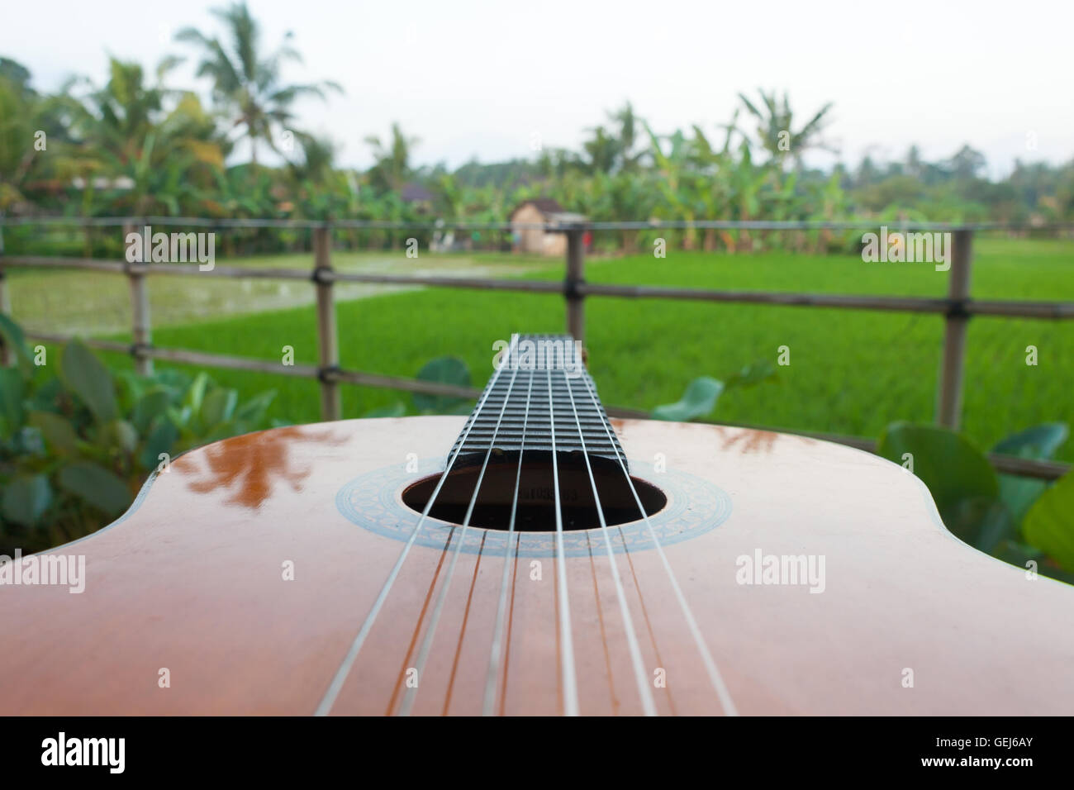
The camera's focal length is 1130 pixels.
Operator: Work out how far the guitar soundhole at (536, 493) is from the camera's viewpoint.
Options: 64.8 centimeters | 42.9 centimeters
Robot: 42.9 centimeters
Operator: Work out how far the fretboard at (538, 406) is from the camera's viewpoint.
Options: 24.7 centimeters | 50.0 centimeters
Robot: 50.0 centimeters
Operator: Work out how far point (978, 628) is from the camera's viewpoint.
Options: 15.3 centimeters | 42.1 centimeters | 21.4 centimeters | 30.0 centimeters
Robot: 30.0 centimeters
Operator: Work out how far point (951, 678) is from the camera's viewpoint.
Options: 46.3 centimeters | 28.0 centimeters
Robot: 28.0 centimeters
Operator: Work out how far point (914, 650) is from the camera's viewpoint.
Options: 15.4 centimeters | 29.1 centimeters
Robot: 29.1 centimeters
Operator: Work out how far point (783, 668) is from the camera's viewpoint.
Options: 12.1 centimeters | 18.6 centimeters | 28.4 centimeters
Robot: 28.4 centimeters
